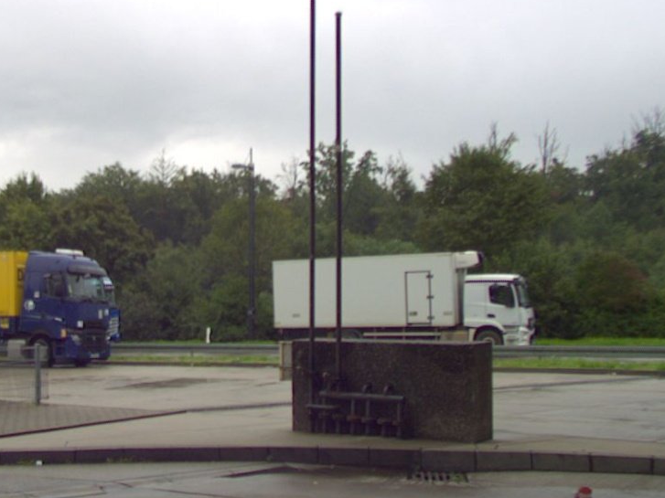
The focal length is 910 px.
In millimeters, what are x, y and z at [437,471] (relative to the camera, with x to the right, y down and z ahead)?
(1005, 2148, 9420)

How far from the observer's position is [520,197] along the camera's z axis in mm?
45967

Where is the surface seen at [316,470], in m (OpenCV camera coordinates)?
(-0.17, 2.16, 9.30)

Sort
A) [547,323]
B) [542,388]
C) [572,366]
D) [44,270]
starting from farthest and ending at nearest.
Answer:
[547,323] > [44,270] > [572,366] > [542,388]

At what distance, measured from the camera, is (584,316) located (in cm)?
4478

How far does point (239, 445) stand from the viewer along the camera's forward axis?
9658 mm

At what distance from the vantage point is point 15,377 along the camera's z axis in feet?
43.4

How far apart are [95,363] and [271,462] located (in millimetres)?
21879

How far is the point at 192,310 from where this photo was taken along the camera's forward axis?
5257cm

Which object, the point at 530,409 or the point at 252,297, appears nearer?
the point at 530,409

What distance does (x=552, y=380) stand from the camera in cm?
2338

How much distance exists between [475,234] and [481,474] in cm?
3588

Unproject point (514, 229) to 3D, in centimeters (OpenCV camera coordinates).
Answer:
(824, -81, 4644)

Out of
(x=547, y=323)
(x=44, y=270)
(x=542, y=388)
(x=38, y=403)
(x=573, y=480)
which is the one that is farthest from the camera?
(x=547, y=323)

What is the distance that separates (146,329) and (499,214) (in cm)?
1886

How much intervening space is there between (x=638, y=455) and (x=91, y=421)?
641cm

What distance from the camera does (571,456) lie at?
9.36 metres

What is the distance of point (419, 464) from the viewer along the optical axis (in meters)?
9.48

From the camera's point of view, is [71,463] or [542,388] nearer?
[71,463]

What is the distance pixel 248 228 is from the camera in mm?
50242

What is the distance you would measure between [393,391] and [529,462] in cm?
159

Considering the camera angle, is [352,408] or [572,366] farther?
[572,366]

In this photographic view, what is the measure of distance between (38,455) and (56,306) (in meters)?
21.2
